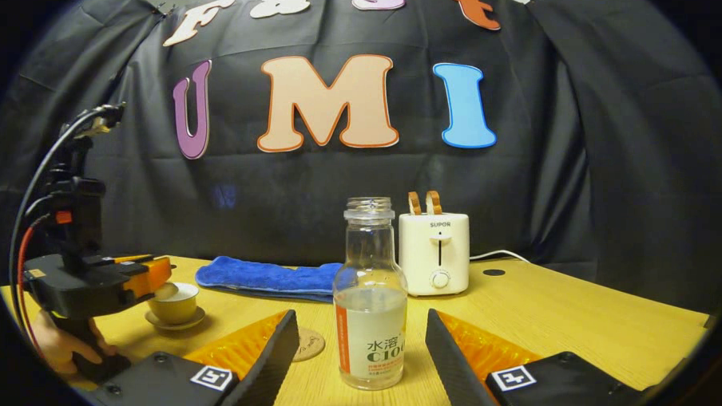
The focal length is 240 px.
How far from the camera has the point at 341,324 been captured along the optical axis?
0.567ft

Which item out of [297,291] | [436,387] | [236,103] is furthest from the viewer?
[236,103]

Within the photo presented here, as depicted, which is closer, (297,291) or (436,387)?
(436,387)

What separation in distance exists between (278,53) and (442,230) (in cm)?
71.5

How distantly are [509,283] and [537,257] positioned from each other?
0.384 meters

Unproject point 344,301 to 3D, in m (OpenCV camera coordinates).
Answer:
(-0.013, 0.085, 0.171)

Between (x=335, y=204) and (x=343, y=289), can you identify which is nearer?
(x=343, y=289)

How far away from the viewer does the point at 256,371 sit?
6.6cm

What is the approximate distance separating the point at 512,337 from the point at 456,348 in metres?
0.251

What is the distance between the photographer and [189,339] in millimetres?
207

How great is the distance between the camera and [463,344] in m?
0.089

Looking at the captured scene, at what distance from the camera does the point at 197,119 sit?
56.7 centimetres

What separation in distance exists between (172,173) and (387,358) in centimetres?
78.0

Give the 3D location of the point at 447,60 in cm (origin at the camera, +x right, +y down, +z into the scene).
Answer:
(26.4, -51.4, 57.8)

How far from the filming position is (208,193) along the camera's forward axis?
0.600m

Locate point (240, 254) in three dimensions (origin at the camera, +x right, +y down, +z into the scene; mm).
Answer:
(-359, 168, 632)

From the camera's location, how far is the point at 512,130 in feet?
2.006

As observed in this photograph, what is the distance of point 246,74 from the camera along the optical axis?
553mm

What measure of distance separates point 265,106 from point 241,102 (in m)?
0.084

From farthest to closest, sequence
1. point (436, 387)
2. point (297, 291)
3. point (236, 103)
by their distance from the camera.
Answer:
point (236, 103), point (297, 291), point (436, 387)

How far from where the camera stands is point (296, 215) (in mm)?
623

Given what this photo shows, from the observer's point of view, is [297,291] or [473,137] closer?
[297,291]

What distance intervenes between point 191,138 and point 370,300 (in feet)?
2.416
